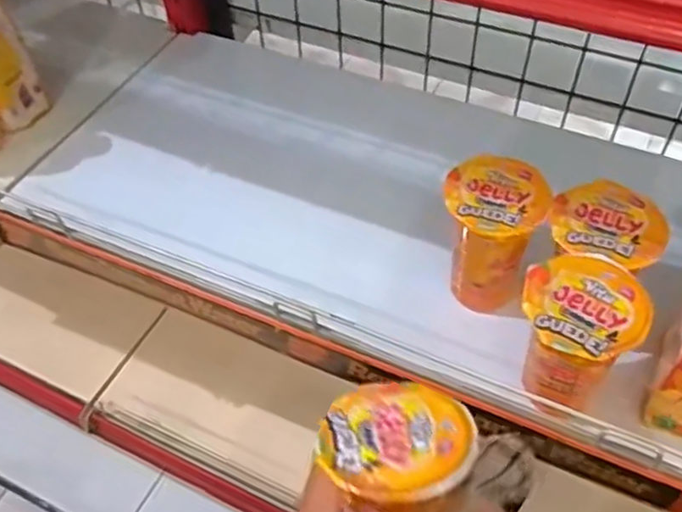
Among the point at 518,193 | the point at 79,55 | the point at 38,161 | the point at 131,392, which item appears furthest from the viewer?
the point at 131,392

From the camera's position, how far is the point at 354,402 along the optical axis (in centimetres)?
32.3

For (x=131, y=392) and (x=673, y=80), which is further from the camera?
(x=131, y=392)

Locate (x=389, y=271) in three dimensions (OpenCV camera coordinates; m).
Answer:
(0.042, 0.013, 0.573)

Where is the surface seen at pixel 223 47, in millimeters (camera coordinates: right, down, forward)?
(-134, -238, 755)

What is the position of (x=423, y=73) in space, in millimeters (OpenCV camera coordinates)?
(88, -195, 708)

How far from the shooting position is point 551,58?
62.5 cm

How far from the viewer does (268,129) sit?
0.625 meters

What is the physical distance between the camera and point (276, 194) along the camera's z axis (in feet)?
1.972

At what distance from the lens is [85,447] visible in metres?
1.202

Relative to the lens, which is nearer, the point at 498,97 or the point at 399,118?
the point at 498,97

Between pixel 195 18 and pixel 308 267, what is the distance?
361 mm

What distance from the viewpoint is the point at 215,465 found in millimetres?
835

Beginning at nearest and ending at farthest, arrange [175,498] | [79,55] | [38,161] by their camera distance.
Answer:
[38,161] → [79,55] → [175,498]

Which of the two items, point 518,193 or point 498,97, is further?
point 498,97

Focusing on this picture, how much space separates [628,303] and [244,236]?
0.338m

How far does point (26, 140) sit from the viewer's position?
659 mm

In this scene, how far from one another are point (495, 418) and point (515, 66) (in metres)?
0.356

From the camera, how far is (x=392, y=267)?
1.879ft

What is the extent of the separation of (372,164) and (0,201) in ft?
1.122

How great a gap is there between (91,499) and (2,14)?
874mm

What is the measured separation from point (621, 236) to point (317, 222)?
0.858 feet

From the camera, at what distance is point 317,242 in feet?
1.926
